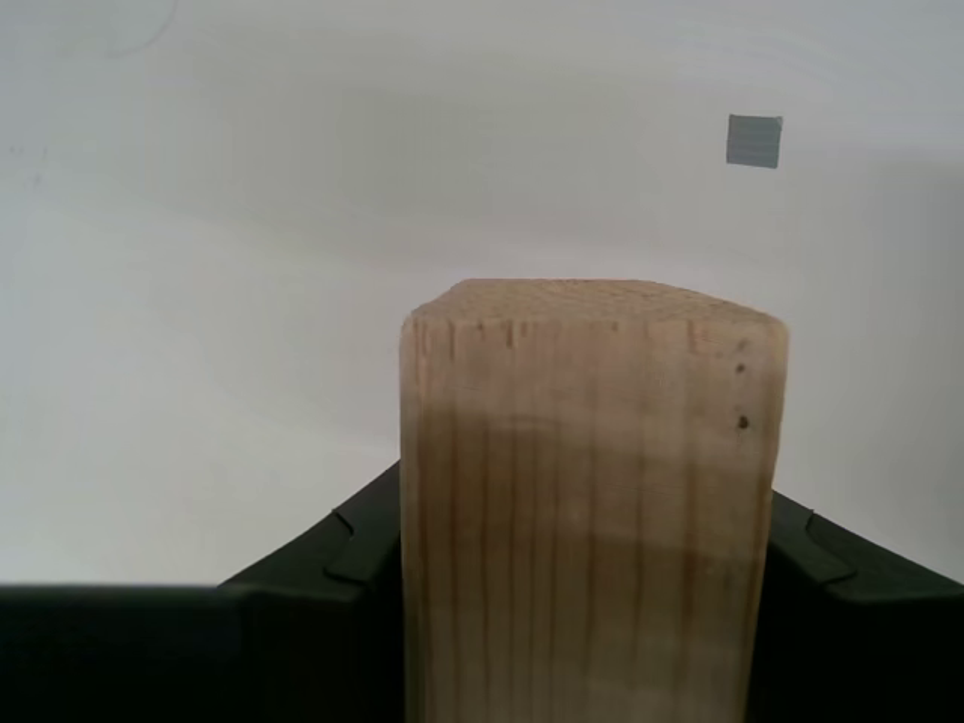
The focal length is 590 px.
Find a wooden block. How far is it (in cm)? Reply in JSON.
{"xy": [591, 422], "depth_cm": 6.5}
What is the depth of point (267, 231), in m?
0.274
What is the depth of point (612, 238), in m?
0.267
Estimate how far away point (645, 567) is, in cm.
6.7
